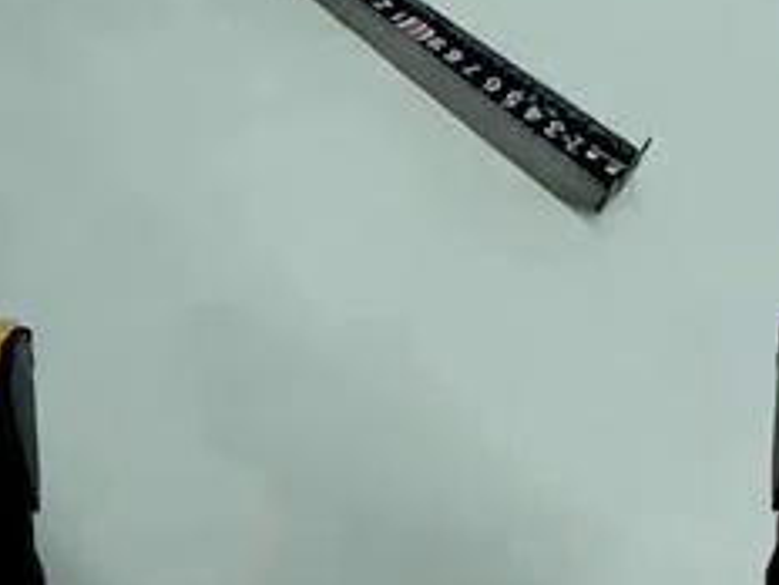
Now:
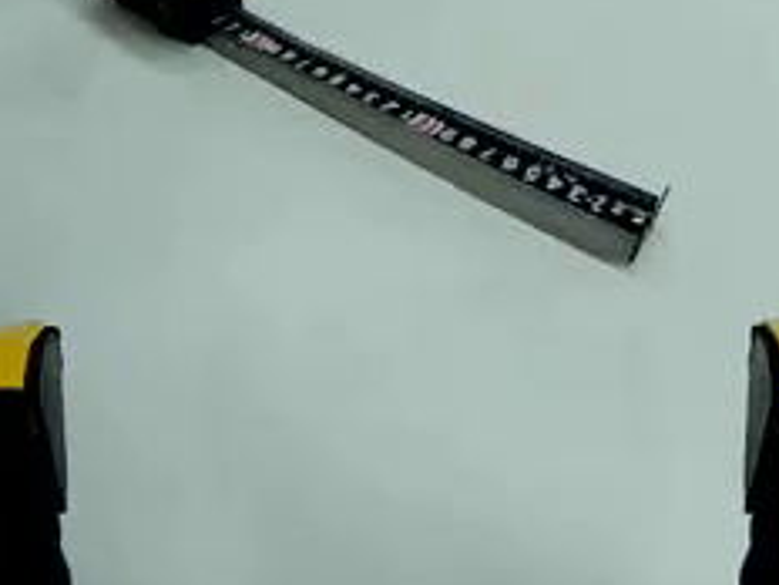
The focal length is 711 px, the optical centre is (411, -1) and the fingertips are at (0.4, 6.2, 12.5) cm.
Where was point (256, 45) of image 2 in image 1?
out of view
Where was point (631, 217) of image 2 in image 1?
[605, 166]
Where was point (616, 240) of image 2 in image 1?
[585, 186]
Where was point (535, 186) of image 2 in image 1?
[514, 114]
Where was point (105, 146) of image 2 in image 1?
[99, 5]
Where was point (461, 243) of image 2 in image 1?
[438, 169]
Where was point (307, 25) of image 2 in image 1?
out of view
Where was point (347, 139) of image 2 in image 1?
[339, 35]
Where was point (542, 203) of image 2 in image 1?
[518, 134]
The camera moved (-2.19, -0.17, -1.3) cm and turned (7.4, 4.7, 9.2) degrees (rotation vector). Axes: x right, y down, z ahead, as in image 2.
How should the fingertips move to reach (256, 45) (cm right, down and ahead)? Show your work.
Same point in image 1: out of view, so can't triangulate
Depth: about 33.9 cm
Right of the camera = (x - centre x) * depth / focal length = (256 - 411) * 33.9 / 711 = -7.4 cm
Down from the camera = (y - centre y) * depth / focal length = (45 - (-1)) * 33.9 / 711 = 2.2 cm
Offset = (right, down, depth) - fingertips = (-7.4, 2.2, 33.9) - (0.4, 6.2, 12.5) = (-7.8, -4.0, 21.4) cm
Is that point where the fingertips would close? no
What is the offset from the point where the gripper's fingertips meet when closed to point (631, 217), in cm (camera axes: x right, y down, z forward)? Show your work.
Same point in image 1: (605, 166)
Lens distortion: too large to triangulate
Depth: about 24.6 cm
Right of the camera: about 8.2 cm
Down from the camera: about 8.1 cm
Offset = (right, down, depth) - fingertips = (8.2, 8.1, 24.6) - (0.4, 6.2, 12.5) = (7.8, 1.9, 12.1) cm
Is that point where the fingertips would close? no
